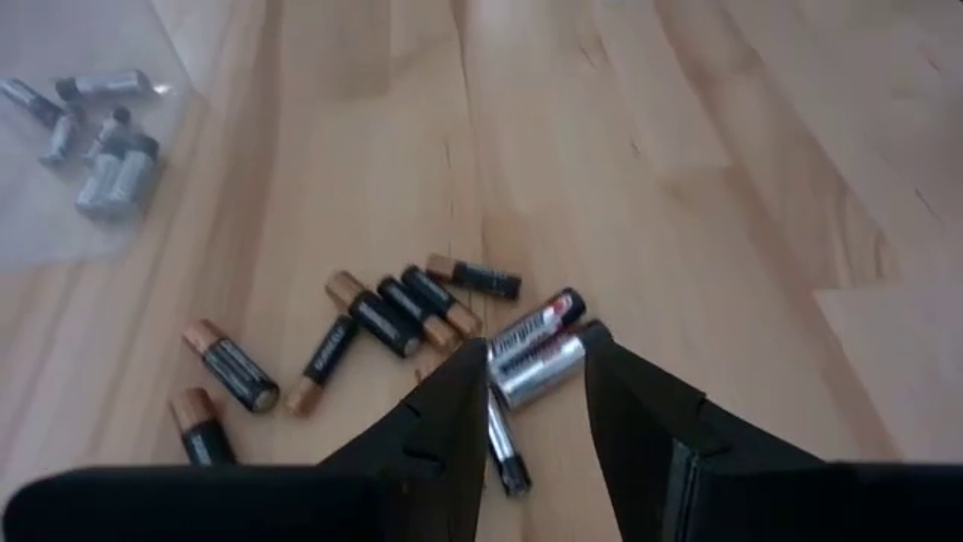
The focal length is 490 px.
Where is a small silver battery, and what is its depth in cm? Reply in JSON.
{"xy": [522, 378], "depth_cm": 18.2}
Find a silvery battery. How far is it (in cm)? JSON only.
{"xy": [128, 193], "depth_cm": 24.7}
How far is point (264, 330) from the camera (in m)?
0.213
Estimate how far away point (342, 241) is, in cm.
23.7
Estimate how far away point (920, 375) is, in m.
0.188
